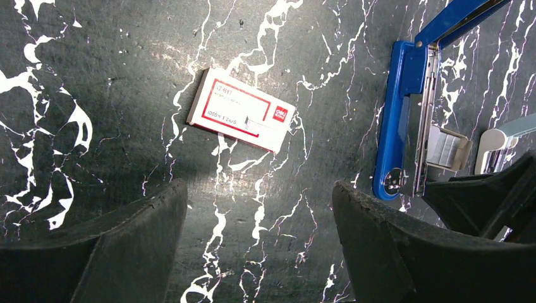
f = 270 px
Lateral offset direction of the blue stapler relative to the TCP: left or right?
right
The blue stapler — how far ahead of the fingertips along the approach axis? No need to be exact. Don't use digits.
twelve centimetres
